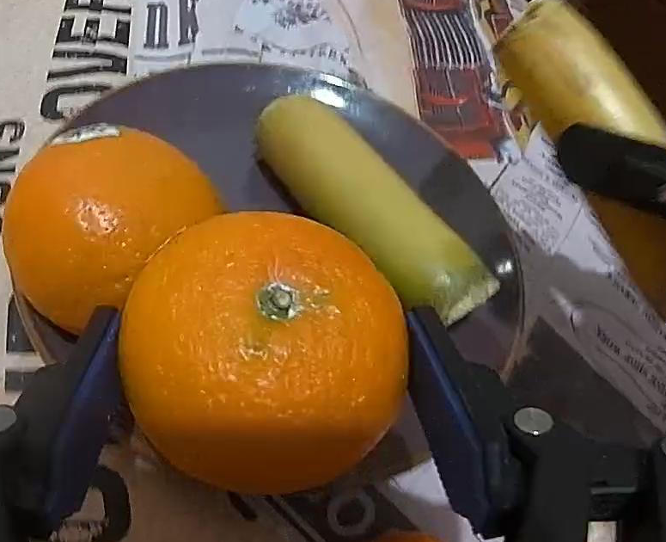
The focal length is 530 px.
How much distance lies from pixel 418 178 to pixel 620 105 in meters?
0.111

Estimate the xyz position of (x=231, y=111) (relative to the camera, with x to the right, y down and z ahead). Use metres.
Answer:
(-0.045, -0.071, 0.225)

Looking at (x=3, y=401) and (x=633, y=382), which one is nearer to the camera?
(x=3, y=401)

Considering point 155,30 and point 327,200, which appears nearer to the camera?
point 327,200

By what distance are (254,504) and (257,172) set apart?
131mm

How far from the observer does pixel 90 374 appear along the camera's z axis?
8.7cm

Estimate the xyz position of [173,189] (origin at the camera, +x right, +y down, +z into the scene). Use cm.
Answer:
(-4.2, -2.1, 13.5)

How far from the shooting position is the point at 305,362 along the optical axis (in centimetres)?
9.3

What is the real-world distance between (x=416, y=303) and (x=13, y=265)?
125mm

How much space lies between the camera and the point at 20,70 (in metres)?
0.214

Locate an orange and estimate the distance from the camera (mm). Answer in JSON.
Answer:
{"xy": [95, 219], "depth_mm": 120}

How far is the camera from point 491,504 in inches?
2.80

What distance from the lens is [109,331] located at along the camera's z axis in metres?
0.098

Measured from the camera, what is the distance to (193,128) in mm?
215

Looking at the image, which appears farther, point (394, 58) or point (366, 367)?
point (394, 58)

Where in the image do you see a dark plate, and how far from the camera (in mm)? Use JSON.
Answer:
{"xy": [198, 95], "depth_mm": 222}

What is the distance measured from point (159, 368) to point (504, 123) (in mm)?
253

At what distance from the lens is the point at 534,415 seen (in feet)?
0.273

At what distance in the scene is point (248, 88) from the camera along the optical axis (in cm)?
23.2
